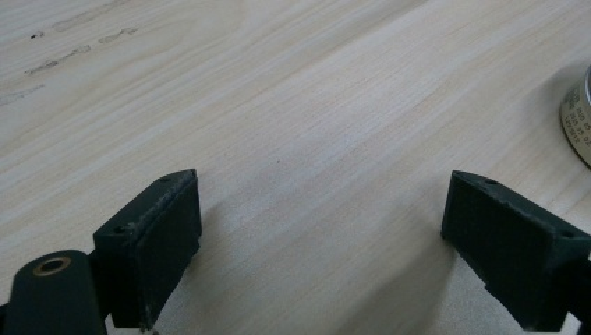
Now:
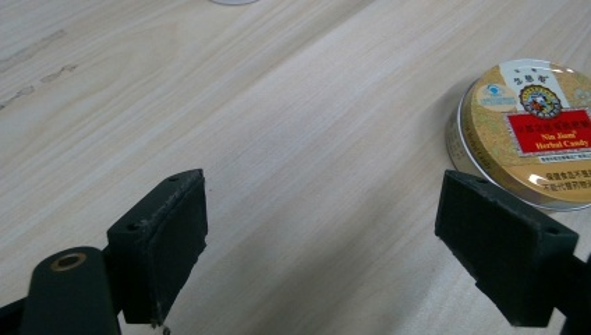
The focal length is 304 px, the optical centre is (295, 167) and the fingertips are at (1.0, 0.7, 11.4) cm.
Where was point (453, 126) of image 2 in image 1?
[576, 106]
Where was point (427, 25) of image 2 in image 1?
[519, 9]
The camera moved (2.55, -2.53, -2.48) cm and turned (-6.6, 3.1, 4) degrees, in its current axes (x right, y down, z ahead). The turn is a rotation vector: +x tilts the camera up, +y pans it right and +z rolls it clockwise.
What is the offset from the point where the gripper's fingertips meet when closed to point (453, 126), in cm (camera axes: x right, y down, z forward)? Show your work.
Same point in image 1: (576, 106)
Lens distortion: small
With the camera's turn undone = (576, 106) rotated by (6.6, -3.1, -4) degrees = (550, 53)
Shift in x = 550 - 453 = 97 px
Pixels from centre = 550 - 295 = 255 px
Depth = (focal length × move right - pixels from centre × move ahead) / shift = (304 × 2.55 - 255 × (-2.48)) / 97 = (775.2 - (-632.4)) / 97 = 1407.6 / 97 = 14.5 cm
Right of the camera = (x - centre x) × depth / focal length = (453 - 295) × 14.5 / 304 = 7.5 cm
Down from the camera = (y - centre y) × depth / focal length = (126 - 167) × 14.5 / 304 = -2.0 cm
Offset = (right, down, depth) - fingertips = (7.5, -2.0, 14.5) - (1.0, 0.7, 11.4) = (6.5, -2.7, 3.1) cm
Would closing now pinch that exact spot? no
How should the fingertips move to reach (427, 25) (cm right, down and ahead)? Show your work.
Same point in image 1: (519, 9)
Lens distortion: small
With the camera's turn undone = (519, 9) rotated by (6.6, -3.1, -4) degrees = (496, -47)
Shift in y = -47 - 25 = -72 px
Pixels from centre = -47 - 167 = -214 px
Depth = (focal length × move down - pixels from centre × move ahead) / shift = (304 × (-2.53) - (-214) × (-2.48)) / (-72) = (-769.12 - 530.72) / (-72) = -1299.84 / (-72) = 18.1 cm
Right of the camera = (x - centre x) × depth / focal length = (427 - 295) × 18.1 / 304 = 7.9 cm
Down from the camera = (y - centre y) × depth / focal length = (25 - 167) × 18.1 / 304 = -8.5 cm
Offset = (right, down, depth) - fingertips = (7.9, -8.5, 18.1) - (1.0, 0.7, 11.4) = (6.9, -9.2, 6.7) cm
Would closing now pinch that exact spot? no
